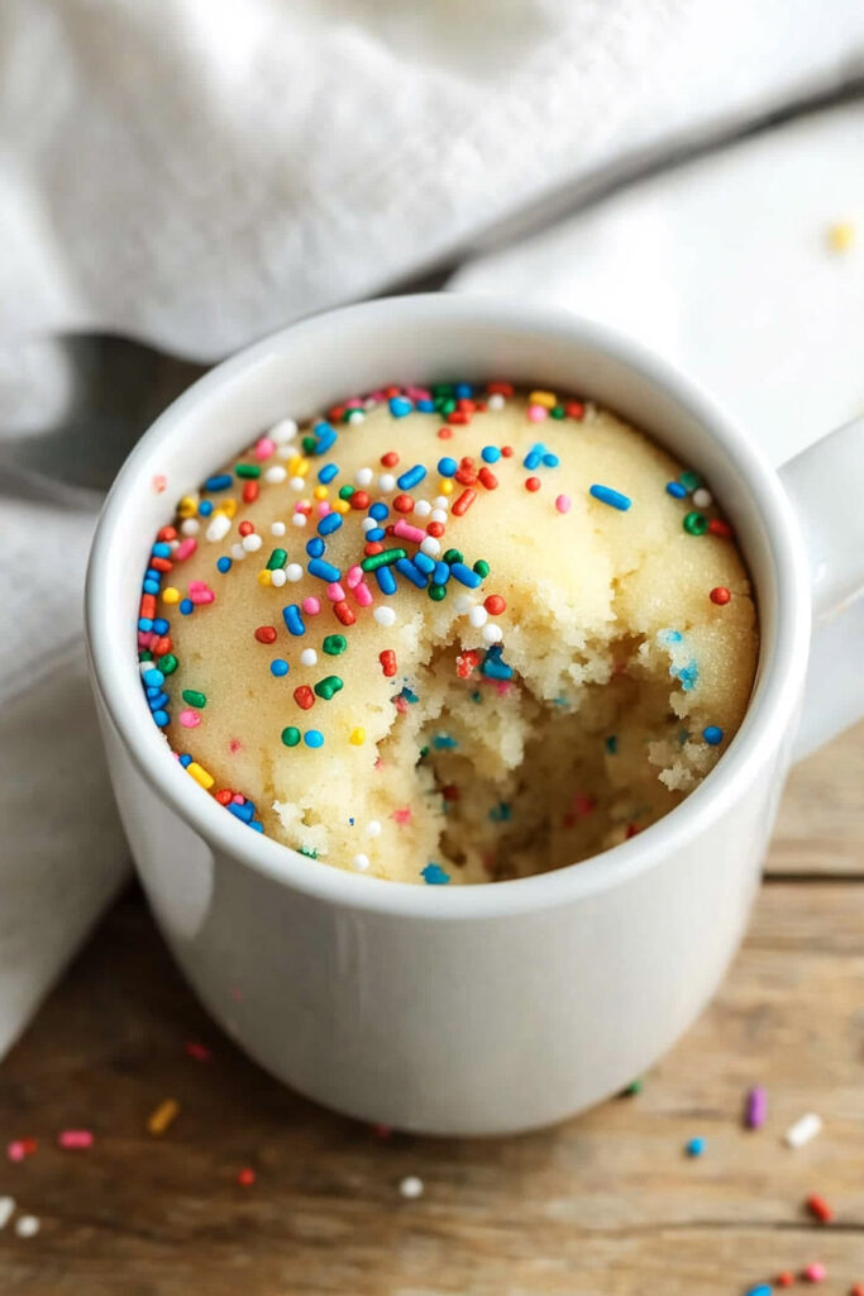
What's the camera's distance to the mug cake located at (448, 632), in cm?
Roughly 27.6 cm from the viewpoint.
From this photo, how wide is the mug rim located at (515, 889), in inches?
Roughly 3.3 in.
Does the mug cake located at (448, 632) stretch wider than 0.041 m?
yes
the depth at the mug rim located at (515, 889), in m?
It's about 0.253 m away.
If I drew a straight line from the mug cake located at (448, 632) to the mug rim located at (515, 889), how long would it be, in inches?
Approximately 1.5 in.
